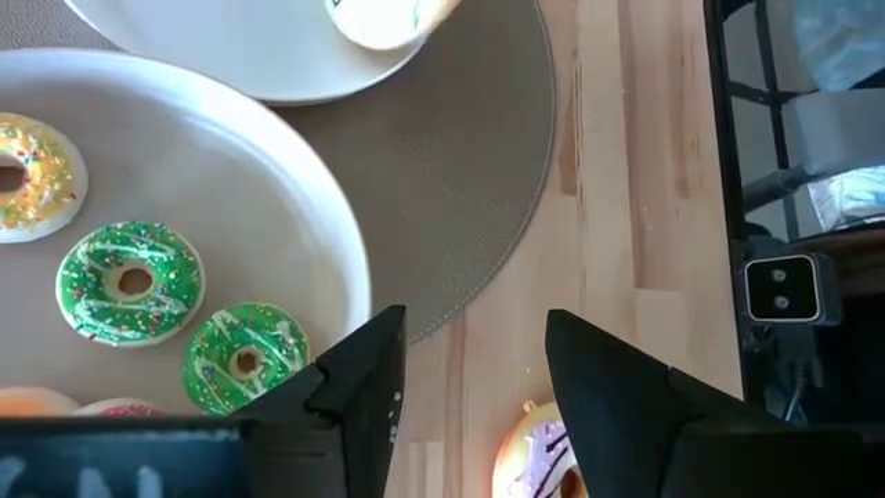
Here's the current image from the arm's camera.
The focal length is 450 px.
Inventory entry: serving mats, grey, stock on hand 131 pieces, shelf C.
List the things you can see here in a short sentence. There are several donuts, two pale plates, a grey round placemat, a wooden tabletop, black gripper jaws and a small square device with two lenses.
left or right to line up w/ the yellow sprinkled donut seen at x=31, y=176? From what I can see, left.
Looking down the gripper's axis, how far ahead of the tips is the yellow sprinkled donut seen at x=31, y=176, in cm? 6.7 centimeters.
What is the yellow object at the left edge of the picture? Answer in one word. Donut
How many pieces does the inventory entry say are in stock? The entry lists 131 pieces in stock.
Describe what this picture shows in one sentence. A black gripper is over a wooden table, with colourful toy-like donuts on a pale plate to the left and a purple-topped donut between its jaws at the bottom.
